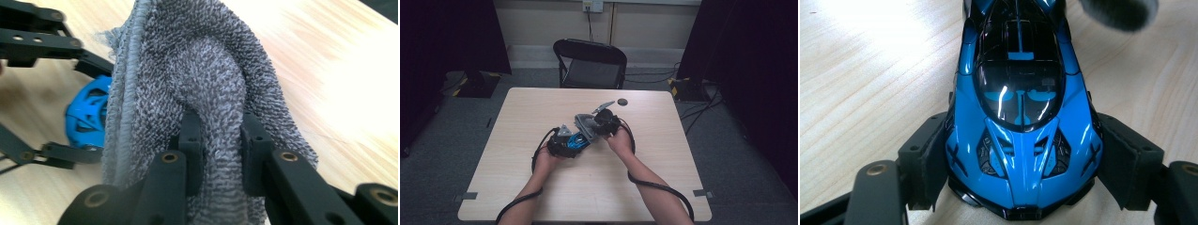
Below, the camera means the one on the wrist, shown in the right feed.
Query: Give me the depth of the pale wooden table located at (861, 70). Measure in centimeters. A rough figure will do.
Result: Roughly 13 cm.
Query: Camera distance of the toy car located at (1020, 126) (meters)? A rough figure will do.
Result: The toy car located at (1020, 126) sits about 0.08 m away.
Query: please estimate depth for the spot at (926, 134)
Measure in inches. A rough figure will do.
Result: About 3 in.
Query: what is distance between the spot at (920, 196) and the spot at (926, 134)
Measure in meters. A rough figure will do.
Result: I'd say 0.02 m.
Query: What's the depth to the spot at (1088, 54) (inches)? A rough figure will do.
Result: Looks like 6 in.
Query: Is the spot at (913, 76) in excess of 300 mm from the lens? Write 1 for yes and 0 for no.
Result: 0
